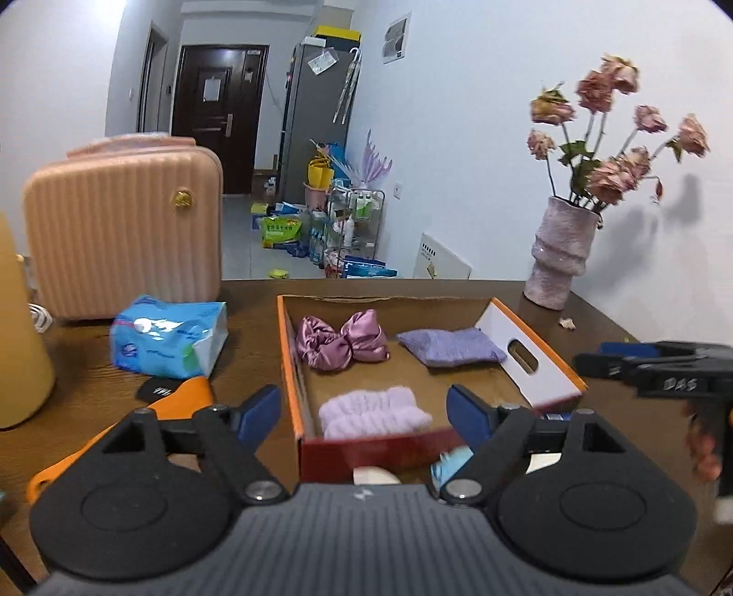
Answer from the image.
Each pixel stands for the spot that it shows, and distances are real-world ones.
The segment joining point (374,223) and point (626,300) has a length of 1667mm.
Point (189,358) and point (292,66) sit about 2953mm from each other.
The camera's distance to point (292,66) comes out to 2363mm.
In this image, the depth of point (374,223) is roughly 2152mm.
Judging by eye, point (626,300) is 685mm from the camera.
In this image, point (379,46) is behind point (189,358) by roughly 1686mm.
